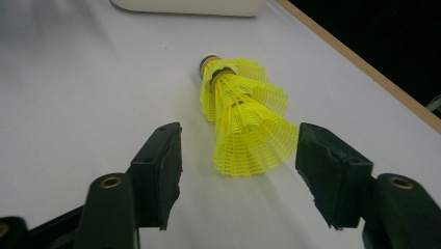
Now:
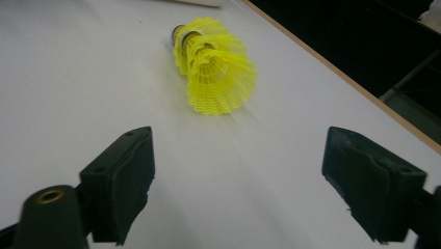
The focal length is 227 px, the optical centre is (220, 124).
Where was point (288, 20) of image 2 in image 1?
[330, 11]
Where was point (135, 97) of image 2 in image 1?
hidden
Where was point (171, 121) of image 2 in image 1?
[194, 189]
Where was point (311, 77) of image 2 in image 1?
[362, 104]
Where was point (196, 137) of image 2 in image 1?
[222, 211]
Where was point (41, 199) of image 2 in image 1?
on the gripper
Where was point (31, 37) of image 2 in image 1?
[49, 84]
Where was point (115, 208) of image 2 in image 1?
on the gripper
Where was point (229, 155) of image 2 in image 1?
[261, 235]
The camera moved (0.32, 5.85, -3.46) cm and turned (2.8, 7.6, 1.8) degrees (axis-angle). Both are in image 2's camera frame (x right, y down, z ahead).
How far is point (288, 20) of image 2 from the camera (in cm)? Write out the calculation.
Match in image 1: (330, 11)
Lens distortion: small
With the camera's turn undone = (330, 11) rotated by (-2.8, -7.6, -1.8) degrees = (290, 27)
Shift in y = 27 - 20 = 7 px, too small to triangulate
Depth by eye ≈ 141.3 cm
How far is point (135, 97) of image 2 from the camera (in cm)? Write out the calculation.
Match in image 1: hidden, so can't triangulate
Depth by eye ≈ 19.7 cm
